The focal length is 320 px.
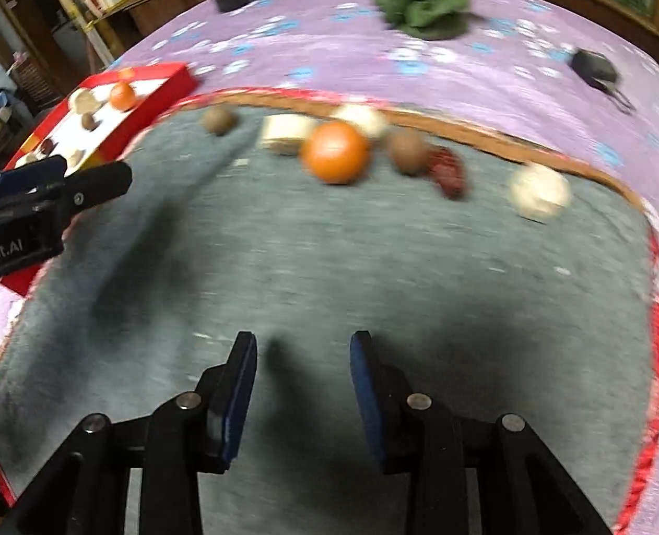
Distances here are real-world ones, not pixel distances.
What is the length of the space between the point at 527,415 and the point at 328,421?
8.5 centimetres

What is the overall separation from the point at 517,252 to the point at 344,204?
9.2 cm

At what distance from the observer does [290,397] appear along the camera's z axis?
12.5 centimetres

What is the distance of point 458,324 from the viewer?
129mm

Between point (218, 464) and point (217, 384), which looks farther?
point (217, 384)

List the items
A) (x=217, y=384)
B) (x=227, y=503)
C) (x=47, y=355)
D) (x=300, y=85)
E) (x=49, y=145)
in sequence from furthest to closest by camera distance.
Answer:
(x=49, y=145)
(x=300, y=85)
(x=47, y=355)
(x=227, y=503)
(x=217, y=384)

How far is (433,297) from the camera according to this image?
136mm

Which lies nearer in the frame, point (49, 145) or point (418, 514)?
point (418, 514)

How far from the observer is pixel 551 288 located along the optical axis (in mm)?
127

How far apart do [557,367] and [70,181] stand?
22.8 centimetres

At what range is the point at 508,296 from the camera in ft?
0.427

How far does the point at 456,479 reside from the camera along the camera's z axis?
0.171 ft

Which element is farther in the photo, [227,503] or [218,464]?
[227,503]

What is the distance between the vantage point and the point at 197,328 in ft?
0.470

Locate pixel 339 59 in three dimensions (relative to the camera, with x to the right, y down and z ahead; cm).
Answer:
(1.2, -18.0, 23.8)

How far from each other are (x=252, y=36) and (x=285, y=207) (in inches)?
11.07

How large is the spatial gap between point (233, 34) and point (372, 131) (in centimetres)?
30.9

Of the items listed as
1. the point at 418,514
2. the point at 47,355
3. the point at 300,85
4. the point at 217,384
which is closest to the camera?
the point at 418,514

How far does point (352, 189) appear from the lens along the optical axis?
166mm

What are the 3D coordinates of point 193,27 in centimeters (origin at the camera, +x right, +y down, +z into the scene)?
(-20.8, -38.8, 37.5)

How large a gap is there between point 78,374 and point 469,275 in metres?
0.218

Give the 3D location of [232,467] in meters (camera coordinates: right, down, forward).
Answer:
(-0.039, 0.085, 0.112)

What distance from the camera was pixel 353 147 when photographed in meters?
0.149
